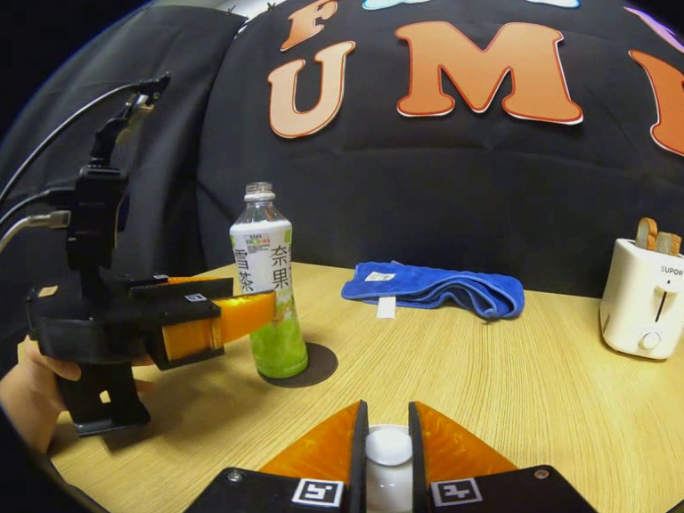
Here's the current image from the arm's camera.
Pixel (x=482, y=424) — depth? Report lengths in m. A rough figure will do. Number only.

0.18

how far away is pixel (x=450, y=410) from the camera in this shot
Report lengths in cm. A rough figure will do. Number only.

21

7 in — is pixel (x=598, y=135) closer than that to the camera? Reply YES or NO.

NO

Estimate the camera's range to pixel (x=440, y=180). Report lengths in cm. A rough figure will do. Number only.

52

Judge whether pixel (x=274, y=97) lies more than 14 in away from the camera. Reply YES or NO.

YES

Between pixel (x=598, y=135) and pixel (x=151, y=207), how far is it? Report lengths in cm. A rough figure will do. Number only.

113

